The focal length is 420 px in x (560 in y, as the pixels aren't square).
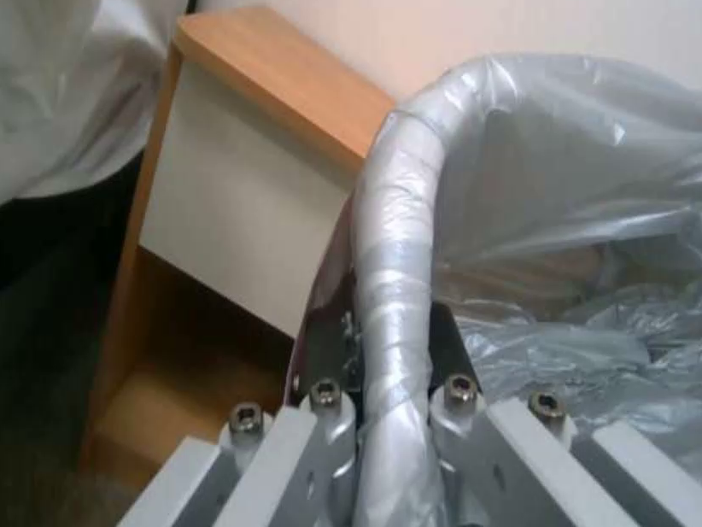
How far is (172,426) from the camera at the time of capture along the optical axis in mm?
547

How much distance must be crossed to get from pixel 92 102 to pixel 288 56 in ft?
0.650

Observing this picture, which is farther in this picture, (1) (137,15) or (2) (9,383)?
(2) (9,383)

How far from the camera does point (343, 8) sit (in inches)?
24.31

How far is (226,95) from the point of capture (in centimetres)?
34.6

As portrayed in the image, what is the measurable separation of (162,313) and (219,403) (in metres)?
0.131

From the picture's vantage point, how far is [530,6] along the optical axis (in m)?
0.607

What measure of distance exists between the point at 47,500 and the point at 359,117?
485 mm

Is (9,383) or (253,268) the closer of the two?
(253,268)

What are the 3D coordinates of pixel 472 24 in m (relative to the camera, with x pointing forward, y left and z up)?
(0.619, -0.180, 0.265)

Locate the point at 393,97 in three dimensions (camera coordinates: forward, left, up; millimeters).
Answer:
(660, -67, 196)

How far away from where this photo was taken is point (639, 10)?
60.1cm

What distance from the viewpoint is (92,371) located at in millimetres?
586

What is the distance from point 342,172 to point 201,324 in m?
0.423

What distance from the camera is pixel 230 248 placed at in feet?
1.301

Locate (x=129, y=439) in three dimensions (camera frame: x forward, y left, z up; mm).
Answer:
(503, 273, -163)

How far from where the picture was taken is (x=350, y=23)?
0.625 metres

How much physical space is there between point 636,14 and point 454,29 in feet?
0.837

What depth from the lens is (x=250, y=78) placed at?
0.334 m

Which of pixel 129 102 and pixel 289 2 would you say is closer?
pixel 129 102

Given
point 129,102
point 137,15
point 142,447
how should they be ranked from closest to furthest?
point 137,15
point 129,102
point 142,447

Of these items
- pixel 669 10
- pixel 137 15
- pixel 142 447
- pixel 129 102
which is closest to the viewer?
pixel 137 15

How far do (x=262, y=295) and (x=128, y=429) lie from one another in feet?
0.822
